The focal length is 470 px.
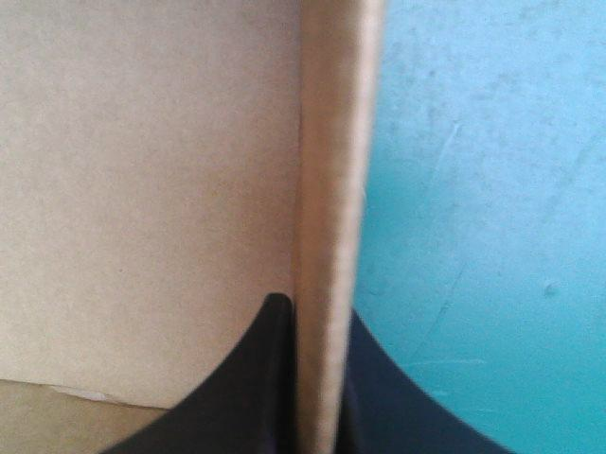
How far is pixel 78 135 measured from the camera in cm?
15.6

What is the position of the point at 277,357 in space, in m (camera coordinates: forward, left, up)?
(0.087, 0.004, -0.028)

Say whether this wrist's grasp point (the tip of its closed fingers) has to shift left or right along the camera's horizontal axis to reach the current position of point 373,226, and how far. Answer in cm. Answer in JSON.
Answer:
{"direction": "right", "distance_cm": 2.4}

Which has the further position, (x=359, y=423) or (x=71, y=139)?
(x=71, y=139)

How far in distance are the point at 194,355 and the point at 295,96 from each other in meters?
0.10

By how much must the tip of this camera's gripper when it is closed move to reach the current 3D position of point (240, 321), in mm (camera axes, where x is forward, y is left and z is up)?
(52, 24, -11)

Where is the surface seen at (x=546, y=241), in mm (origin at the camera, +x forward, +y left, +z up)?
(160, -83, -13)

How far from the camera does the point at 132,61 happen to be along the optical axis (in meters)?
0.15

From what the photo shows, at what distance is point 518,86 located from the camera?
0.15m

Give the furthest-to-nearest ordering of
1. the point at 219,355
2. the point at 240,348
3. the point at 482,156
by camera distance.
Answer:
1. the point at 219,355
2. the point at 482,156
3. the point at 240,348

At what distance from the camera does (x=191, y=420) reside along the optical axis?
67 mm

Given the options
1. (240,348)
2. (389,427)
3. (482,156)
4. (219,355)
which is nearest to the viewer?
(389,427)

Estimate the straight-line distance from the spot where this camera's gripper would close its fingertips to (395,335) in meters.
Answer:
0.06

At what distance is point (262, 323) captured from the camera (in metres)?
0.10

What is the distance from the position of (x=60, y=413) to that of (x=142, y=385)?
35mm

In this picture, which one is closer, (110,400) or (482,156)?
(482,156)

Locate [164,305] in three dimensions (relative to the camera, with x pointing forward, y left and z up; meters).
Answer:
(0.174, 0.051, -0.037)

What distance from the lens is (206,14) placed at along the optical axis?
0.472 feet

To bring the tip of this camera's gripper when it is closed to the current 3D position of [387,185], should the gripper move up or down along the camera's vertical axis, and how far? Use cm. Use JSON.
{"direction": "up", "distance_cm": 3.9}

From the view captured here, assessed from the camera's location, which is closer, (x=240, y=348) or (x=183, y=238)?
(x=240, y=348)

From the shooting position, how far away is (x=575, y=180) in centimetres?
15.4

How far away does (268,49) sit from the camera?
14.6 cm

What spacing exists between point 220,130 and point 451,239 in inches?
3.42

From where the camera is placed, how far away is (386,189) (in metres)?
0.16

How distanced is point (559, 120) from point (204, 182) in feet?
0.38

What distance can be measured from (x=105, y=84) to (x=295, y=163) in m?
0.07

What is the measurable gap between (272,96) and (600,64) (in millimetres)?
101
